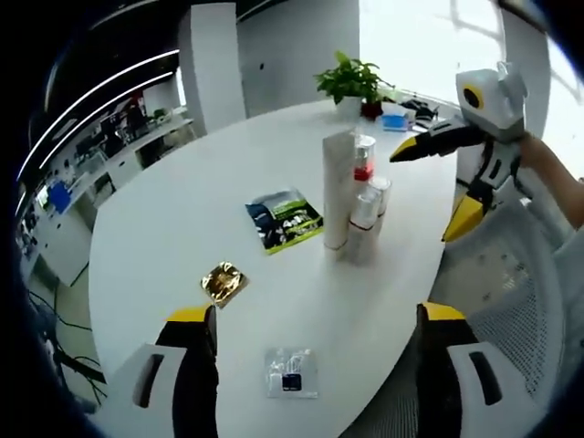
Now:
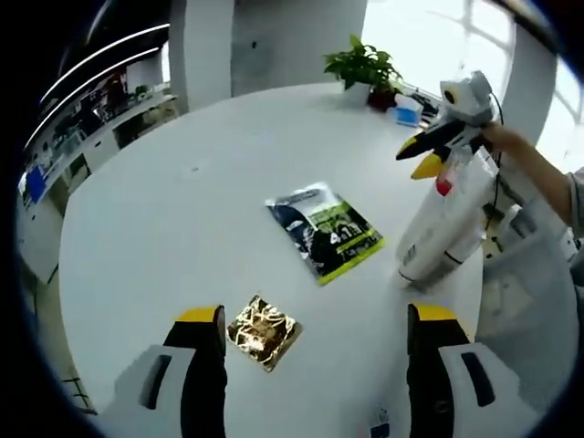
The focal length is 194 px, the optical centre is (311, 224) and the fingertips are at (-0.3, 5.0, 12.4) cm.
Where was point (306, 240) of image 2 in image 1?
[265, 225]
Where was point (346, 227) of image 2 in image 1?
[297, 216]
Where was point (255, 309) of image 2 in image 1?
[219, 269]
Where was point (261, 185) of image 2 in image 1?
[244, 191]
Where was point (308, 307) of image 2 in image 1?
[258, 269]
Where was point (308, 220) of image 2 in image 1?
[271, 212]
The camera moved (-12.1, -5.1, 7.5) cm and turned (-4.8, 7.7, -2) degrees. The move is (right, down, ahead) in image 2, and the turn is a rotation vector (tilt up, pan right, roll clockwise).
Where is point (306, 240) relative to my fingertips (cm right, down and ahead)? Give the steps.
Same point in image 1: (265, 225)
Lens distortion: small
Without the rotation = (265, 225) rotated by (4.8, -7.7, 2) degrees = (236, 206)
Disparity in x = 236 - 306 = -70 px
Pixels from centre = 236 - 311 = -75 px
Depth = (focal length * move right - pixels from centre * move ahead) / disparity = (194 * (-12.1) - (-75) * 7.5) / (-70) = (-2347.4 - (-562.5)) / (-70) = -1784.9 / (-70) = 25.5 cm
Right of the camera = (x - centre x) * depth / focal length = (306 - 311) * 25.5 / 194 = -0.7 cm
Down from the camera = (y - centre y) * depth / focal length = (240 - 224) * 25.5 / 194 = 2.1 cm
From the fingertips = (right, down, depth) - fingertips = (-0.7, 2.1, 25.5) - (-0.3, 5.0, 12.4) = (-0.4, -2.9, 13.1) cm
Between the fingers? no
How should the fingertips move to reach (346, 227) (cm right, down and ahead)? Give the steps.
Same point in image 1: (297, 216)
Lens distortion: small
Without the rotation = (297, 216) rotated by (4.8, -7.7, 2) degrees = (271, 198)
Disparity in x = 271 - 346 = -75 px
Pixels from centre = 271 - 311 = -40 px
Depth = (focal length * move right - pixels from centre * move ahead) / disparity = (194 * (-12.1) - (-40) * 7.5) / (-75) = (-2347.4 - (-300)) / (-75) = -2047.4 / (-75) = 27.3 cm
Right of the camera = (x - centre x) * depth / focal length = (346 - 311) * 27.3 / 194 = 4.9 cm
Down from the camera = (y - centre y) * depth / focal length = (227 - 224) * 27.3 / 194 = 0.4 cm
From the fingertips = (right, down, depth) - fingertips = (4.9, 0.4, 27.3) - (-0.3, 5.0, 12.4) = (5.2, -4.6, 14.9) cm
Between the fingers? no
